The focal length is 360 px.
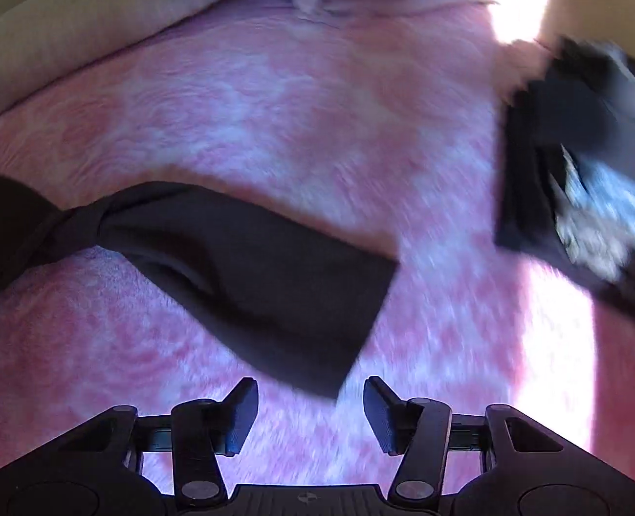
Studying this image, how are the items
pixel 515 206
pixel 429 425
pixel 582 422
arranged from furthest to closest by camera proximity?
pixel 515 206, pixel 582 422, pixel 429 425

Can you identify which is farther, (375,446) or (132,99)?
(132,99)

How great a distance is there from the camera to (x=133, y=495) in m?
0.047

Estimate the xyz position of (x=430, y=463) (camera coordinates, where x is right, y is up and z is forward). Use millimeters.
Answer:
(23, -40, 63)

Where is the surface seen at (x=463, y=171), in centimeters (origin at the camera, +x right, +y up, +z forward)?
(15.3, 9.3, 35.9)

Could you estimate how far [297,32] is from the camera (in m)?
0.470

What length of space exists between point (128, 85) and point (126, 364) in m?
0.377

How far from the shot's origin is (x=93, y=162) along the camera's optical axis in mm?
364

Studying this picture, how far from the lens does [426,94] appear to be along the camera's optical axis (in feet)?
1.369

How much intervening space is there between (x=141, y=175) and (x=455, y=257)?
32.2 centimetres

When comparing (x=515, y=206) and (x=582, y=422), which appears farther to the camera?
(x=515, y=206)

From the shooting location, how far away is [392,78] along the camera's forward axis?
42.9 cm

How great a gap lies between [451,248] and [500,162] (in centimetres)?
14.1

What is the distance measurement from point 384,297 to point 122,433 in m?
0.241

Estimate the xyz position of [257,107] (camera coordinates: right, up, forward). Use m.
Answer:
(-0.067, 0.174, 0.397)

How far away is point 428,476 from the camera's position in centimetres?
5.9

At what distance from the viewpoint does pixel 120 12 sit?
0.401 meters

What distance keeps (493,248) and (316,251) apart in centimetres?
16.6

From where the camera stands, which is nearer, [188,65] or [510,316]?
[510,316]

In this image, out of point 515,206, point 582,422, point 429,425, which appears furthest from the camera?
point 515,206

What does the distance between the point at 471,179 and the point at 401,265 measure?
0.442 feet

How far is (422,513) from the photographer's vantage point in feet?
0.156

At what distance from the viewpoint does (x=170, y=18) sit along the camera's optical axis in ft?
1.404
